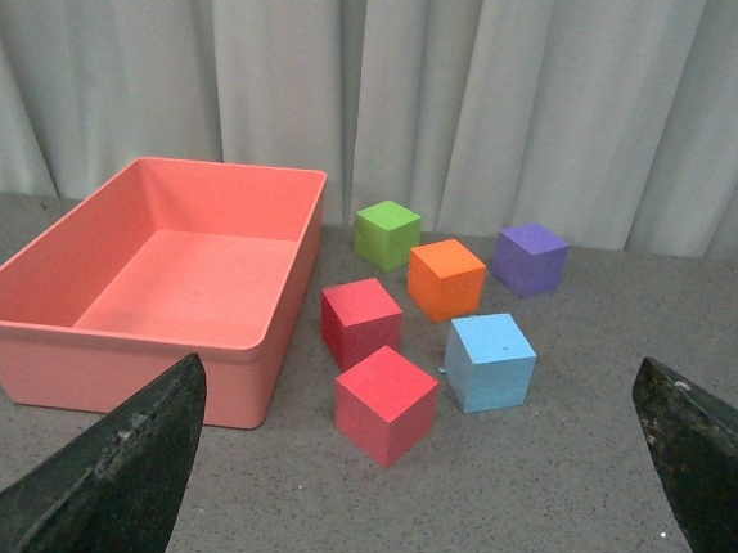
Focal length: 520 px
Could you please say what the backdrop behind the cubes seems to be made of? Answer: Fabric, like a curtain.
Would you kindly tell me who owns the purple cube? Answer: Can't tell from the photo.
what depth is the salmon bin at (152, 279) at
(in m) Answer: 0.595 m.
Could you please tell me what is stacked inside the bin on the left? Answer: Nothing is visible inside the bin on the left; it looks empty.
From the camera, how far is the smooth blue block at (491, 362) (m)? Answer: 0.426 m.
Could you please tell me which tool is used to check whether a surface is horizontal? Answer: A spirit level.
